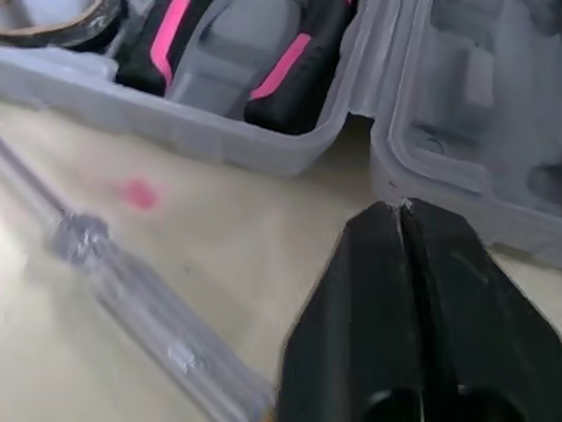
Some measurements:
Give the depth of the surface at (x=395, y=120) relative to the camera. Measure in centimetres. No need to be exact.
~14cm
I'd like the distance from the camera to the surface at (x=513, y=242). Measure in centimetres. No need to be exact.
~15cm
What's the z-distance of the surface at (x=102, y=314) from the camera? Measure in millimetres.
~129mm
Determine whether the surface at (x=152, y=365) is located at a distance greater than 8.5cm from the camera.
Yes
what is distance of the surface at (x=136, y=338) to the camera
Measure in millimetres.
~128mm
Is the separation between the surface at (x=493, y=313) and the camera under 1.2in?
No
